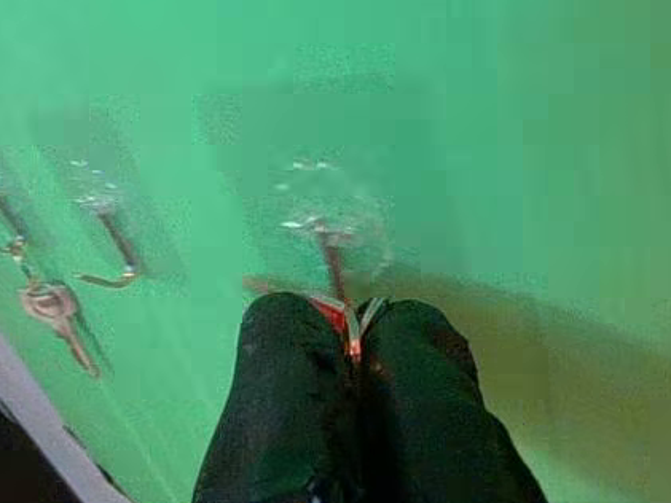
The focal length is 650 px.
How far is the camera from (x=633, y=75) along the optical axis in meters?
0.065

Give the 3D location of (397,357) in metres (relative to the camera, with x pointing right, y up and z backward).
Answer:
(0.008, -0.015, -0.088)

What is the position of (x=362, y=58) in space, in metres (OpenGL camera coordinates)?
(0.003, 0.026, -0.085)

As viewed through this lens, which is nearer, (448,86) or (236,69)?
(448,86)

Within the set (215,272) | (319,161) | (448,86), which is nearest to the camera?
(448,86)

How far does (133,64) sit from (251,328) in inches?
2.49

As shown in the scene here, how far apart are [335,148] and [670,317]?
50 mm

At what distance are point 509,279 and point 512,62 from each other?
31 mm

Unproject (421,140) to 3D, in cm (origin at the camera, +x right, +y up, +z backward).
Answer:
(1.1, 1.5, -8.7)

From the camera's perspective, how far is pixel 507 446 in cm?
7.6

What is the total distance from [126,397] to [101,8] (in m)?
0.203

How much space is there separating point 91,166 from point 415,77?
11.0cm

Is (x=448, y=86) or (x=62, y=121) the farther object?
(x=62, y=121)

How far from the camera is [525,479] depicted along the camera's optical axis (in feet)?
0.238

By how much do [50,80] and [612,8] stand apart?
132 mm

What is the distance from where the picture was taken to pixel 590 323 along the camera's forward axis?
0.283 ft

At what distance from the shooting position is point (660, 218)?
0.072m

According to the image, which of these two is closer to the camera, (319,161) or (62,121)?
(319,161)

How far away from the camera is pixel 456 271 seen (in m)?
0.096

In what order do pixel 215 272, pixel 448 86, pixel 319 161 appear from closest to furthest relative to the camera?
pixel 448 86, pixel 319 161, pixel 215 272

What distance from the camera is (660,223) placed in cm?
7.2

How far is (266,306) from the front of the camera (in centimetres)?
9.5

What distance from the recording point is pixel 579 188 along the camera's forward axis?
0.248ft
